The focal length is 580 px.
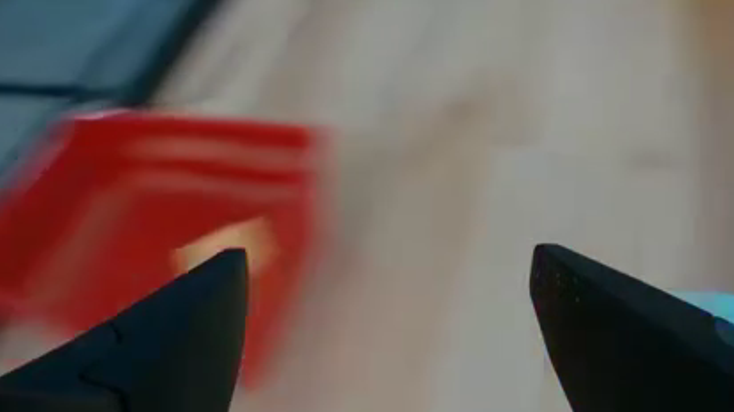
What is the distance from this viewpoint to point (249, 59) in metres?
0.390

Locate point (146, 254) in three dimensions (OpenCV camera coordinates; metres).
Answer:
(-0.117, 0.026, 0.300)

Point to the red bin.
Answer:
(118, 231)

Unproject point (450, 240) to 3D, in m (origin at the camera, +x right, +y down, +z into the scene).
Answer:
(0.038, 0.015, 0.266)

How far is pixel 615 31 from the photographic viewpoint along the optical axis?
32.7 cm

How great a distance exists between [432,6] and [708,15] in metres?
0.159

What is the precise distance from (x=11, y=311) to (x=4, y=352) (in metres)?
0.067

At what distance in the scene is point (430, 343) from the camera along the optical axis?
9.41 inches

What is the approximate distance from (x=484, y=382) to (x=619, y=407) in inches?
5.84

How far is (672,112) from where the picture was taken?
28.3 cm

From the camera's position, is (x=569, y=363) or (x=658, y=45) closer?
(x=569, y=363)

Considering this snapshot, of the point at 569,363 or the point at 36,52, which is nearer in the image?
the point at 569,363

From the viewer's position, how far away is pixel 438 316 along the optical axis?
0.245m

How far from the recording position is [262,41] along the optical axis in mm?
399

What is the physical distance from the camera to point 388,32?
1.225ft

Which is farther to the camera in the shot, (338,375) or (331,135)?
(331,135)

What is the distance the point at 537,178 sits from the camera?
0.277 metres
